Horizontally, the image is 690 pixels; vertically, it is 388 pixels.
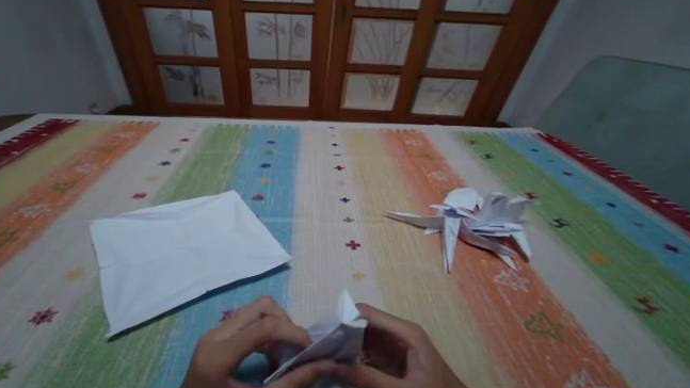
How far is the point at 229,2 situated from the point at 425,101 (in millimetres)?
1524

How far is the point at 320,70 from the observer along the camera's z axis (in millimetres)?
2083

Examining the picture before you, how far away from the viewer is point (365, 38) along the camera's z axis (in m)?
1.914

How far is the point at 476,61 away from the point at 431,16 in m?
0.522

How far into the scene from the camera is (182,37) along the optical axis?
179.1 centimetres

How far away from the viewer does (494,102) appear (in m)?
2.313

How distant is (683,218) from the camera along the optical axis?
2.196 ft

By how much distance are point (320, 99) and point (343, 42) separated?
21.49 inches

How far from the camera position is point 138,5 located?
1.617 m

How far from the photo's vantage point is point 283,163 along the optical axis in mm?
663

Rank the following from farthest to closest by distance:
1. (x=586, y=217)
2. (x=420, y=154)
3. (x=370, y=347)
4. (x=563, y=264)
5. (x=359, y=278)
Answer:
1. (x=420, y=154)
2. (x=586, y=217)
3. (x=563, y=264)
4. (x=359, y=278)
5. (x=370, y=347)

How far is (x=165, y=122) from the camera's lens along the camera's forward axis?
77.3 cm

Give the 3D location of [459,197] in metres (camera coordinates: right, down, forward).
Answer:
(0.202, 0.004, 0.615)

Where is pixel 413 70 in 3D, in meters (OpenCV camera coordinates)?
(0.464, -1.105, 2.135)

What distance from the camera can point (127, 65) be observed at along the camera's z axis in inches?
75.48

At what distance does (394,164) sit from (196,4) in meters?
1.905

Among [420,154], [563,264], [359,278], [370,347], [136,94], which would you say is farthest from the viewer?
[136,94]

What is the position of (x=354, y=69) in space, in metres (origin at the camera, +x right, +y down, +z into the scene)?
(0.068, -1.112, 2.103)

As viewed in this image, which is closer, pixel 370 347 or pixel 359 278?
pixel 370 347

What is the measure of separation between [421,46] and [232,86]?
4.320 feet

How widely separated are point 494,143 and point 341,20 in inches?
62.26

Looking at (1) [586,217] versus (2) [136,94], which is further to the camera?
(2) [136,94]

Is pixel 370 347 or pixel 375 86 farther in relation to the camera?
pixel 375 86
